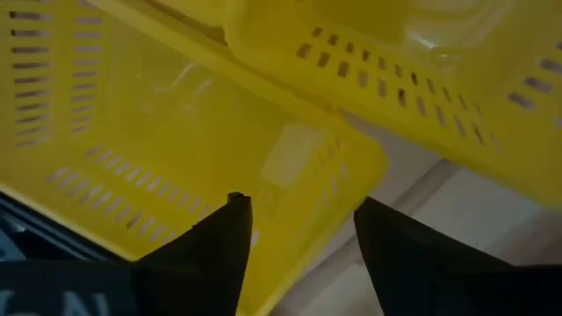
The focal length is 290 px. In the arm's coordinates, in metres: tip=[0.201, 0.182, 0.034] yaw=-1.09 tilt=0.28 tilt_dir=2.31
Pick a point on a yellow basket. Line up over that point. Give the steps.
Yellow basket: pixel (137, 137)
Going straight down, the gripper lands at: (316, 190)
Gap right in the image ≈ -0.111 m
Gap up in the image ≈ 0.007 m
Image right, in the arm's axes = (cos(yaw), sin(yaw)) = (cos(-1.09), sin(-1.09)) = (0.462, -0.887)
Image up, in the arm's axes = (-sin(yaw), cos(yaw)) = (0.887, 0.462)
Move = gap right · image right + gap up · image up = -0.111 · (0.462, -0.887) + 0.007 · (0.887, 0.462) = (-0.045, 0.102) m
Target = tip + move = (0.201, 0.182) + (-0.045, 0.102) = (0.156, 0.284) m
Length of the move = √((-0.045)² + 0.102²) = 0.111 m
Lined up to begin with (within 0.02 m)? 0.111 ≥ 0.02, so no
